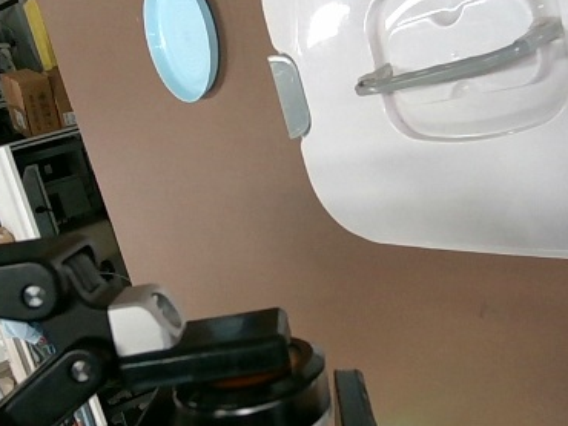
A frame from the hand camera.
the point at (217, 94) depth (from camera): 84.3 cm
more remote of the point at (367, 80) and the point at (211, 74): the point at (211, 74)
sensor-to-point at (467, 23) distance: 31.3 cm
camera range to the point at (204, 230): 103.1 cm
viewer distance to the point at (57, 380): 17.1 cm
